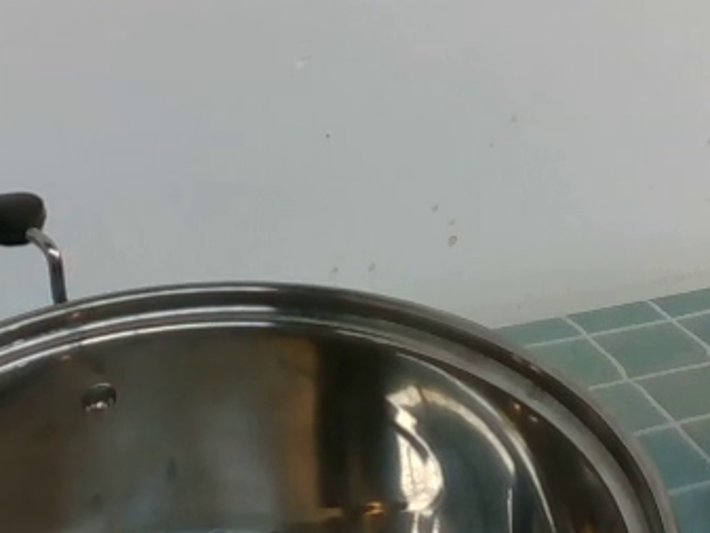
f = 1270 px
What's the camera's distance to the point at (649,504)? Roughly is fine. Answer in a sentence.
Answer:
I'd say 13 in.
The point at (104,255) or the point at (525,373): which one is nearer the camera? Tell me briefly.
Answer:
Closer: the point at (525,373)
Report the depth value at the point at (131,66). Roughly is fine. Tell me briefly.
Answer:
About 22 in from the camera.
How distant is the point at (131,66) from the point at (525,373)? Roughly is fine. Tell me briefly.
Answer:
10 in
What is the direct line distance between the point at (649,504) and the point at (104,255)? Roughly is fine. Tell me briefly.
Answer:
Around 13 in, point to point.
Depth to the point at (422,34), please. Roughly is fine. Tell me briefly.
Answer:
24 in from the camera.
